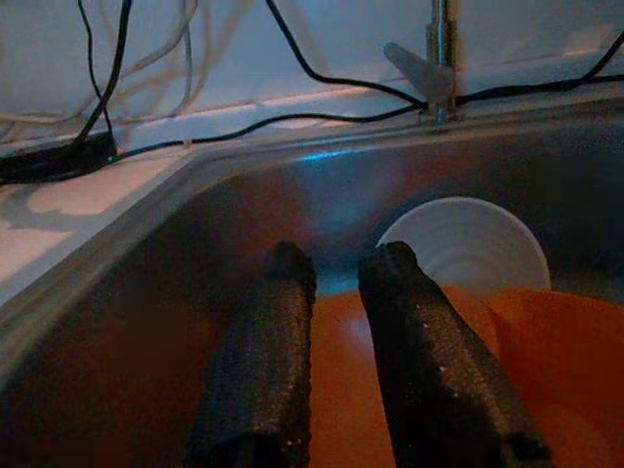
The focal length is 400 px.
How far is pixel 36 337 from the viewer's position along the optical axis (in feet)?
0.642

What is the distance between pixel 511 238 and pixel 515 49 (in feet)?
0.714

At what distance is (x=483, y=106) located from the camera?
415mm

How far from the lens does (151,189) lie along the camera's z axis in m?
0.376

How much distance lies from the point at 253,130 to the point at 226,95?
56 millimetres

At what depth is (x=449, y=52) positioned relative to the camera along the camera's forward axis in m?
0.364

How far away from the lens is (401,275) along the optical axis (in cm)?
8.2

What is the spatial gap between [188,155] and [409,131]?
0.820 feet

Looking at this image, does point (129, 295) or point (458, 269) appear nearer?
point (129, 295)

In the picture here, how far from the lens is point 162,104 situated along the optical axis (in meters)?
0.496

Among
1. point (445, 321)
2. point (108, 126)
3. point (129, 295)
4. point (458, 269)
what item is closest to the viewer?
point (445, 321)

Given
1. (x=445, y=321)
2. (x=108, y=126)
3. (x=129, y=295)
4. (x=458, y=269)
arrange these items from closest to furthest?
(x=445, y=321), (x=129, y=295), (x=458, y=269), (x=108, y=126)

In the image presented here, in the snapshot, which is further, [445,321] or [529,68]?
[529,68]

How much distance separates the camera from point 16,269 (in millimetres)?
265

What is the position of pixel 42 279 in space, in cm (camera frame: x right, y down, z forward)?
(-16.4, 2.9, 23.5)

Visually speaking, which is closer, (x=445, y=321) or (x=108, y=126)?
(x=445, y=321)

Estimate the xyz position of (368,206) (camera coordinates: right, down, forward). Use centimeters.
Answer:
(6.0, -2.6, 41.1)

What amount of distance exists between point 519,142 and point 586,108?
2.67 inches

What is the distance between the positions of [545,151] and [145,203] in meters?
0.371

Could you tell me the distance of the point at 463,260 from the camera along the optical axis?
14.42 inches

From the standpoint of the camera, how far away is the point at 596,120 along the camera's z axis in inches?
13.59

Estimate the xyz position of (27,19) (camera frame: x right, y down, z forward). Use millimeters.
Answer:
(-336, -252, 458)

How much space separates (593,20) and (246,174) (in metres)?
0.383
